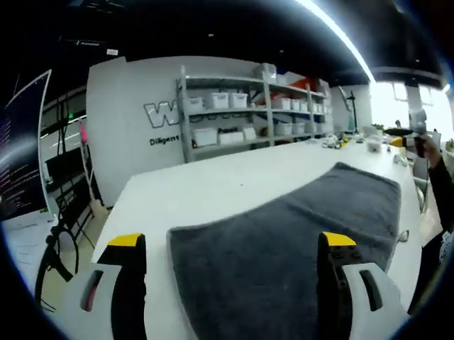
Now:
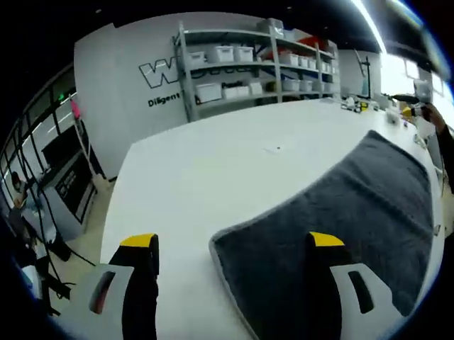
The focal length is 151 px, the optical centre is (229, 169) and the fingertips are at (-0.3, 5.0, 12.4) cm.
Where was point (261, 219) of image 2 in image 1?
[207, 225]
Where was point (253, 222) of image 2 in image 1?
[201, 227]
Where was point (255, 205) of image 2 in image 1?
[209, 219]
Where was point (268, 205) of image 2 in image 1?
[217, 218]
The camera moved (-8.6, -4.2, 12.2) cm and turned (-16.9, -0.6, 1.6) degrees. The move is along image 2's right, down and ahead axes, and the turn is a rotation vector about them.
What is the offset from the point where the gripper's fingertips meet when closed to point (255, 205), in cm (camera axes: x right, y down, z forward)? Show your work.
In image 1: (209, 219)
Lens distortion: small
Without the rotation = (209, 219) rotated by (16.9, 0.6, -1.6) degrees = (212, 173)
Parallax in x = 212 − 255 = -43 px
Pixels from centre = 212 − 229 = -17 px
Depth = (focal length × move right − pixels from centre × move ahead) ÷ parallax = (151 × (-8.6) − (-17) × 12.2) ÷ (-43) = (-1298.6 − (-207.4)) ÷ (-43) = -1091.2 ÷ (-43) = 25.4 cm
Right of the camera ≈ 4.4 cm
Down from the camera ≈ 6.3 cm
From the fingertips = (right, down, depth) − fingertips = (4.4, 6.3, 25.4) − (-0.3, 5.0, 12.4) = (4.7, 1.3, 13.0) cm
Between the fingers? no
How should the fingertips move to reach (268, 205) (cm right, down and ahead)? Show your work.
In image 1: (217, 218)
Lens distortion: small
Without the rotation = (217, 218) rotated by (16.9, 0.6, -1.6) degrees = (220, 172)
Parallax in x = 220 − 268 = -48 px
Pixels from centre = 220 − 229 = -9 px
Depth = (focal length × move right − pixels from centre × move ahead) ÷ parallax = (151 × (-8.6) − (-9) × 12.2) ÷ (-48) = (-1298.6 − (-109.8)) ÷ (-48) = -1188.8 ÷ (-48) = 24.8 cm
Right of the camera ≈ 6.7 cm
Down from the camera ≈ 6.1 cm
From the fingertips = (right, down, depth) − fingertips = (6.7, 6.1, 24.8) − (-0.3, 5.0, 12.4) = (7.0, 1.1, 12.4) cm
Between the fingers? no
